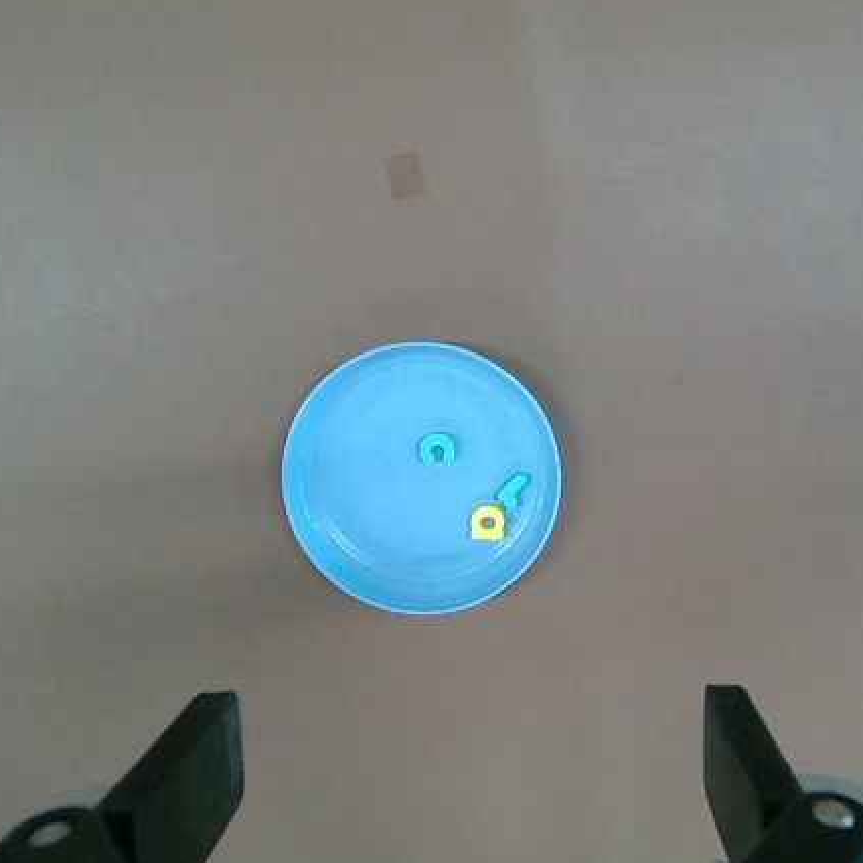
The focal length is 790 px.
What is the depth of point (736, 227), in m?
0.560
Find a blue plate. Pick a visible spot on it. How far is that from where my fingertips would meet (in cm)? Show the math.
Where the fingertips would meet: at (477, 706), depth ≈ 16.4 cm
Blue plate: at (420, 456), depth ≈ 57.3 cm
Ahead = object depth − fingertip depth = 57.3 − 16.4 = 40.9 cm
Right of the fingertips ≈ -6.7 cm
Down from the fingertips ≈ -2.8 cm
Total distance = √(ahead² + right² + down²) = √(40.9² + (-6.7)² + (-2.8)²) = 41.5 cm
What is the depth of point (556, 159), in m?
0.549
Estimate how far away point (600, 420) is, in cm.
57.7
